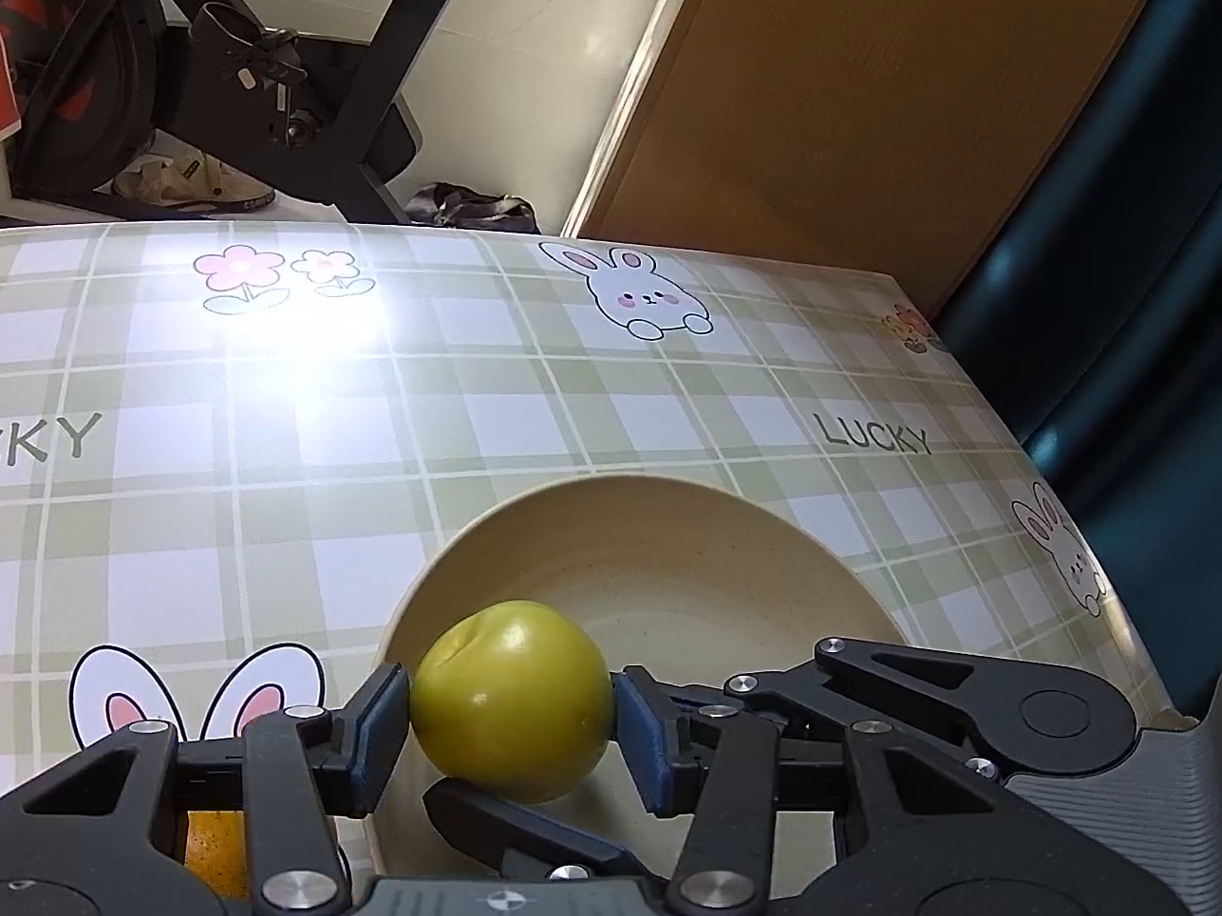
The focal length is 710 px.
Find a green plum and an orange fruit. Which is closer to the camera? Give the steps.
Green plum: at (511, 699), depth ≈ 14.1 cm
Orange fruit: at (216, 855), depth ≈ 11.8 cm
Comparison: 11.8 < 14.1
Closer to the camera: orange fruit
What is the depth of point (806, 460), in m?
0.30
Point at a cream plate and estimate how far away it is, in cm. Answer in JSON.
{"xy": [675, 556], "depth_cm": 23.4}
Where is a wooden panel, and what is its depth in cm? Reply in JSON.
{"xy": [855, 63], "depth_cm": 38.4}
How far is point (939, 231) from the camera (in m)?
0.46
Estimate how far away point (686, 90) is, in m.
0.44
